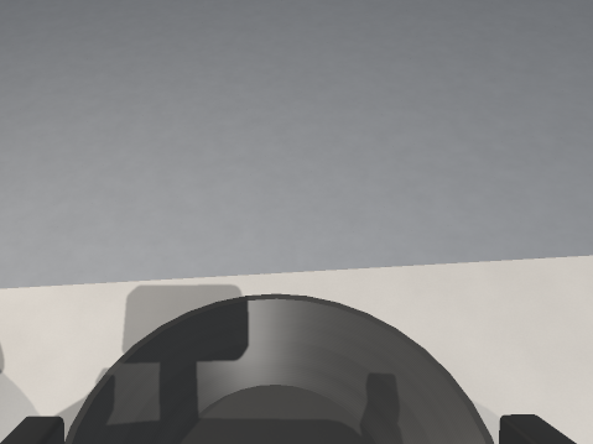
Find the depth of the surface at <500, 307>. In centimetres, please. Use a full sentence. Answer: Along the camera's viewing axis, the surface at <500, 307> is 26.6 cm out.
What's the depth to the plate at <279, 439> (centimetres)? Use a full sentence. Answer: The plate at <279, 439> appears at a camera distance of 21.0 cm.
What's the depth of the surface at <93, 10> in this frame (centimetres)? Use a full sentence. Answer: Measured from the camera, the surface at <93, 10> is 254.7 cm away.
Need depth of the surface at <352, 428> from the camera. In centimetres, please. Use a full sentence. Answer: Relative to the camera, the surface at <352, 428> sits at a depth of 21.5 cm.
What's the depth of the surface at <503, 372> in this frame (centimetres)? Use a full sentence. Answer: The range from the camera to the surface at <503, 372> is 24.0 cm.
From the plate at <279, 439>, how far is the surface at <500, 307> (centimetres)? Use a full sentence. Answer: In the real scene, the plate at <279, 439> and the surface at <500, 307> are separated by 12.8 cm, point to point.
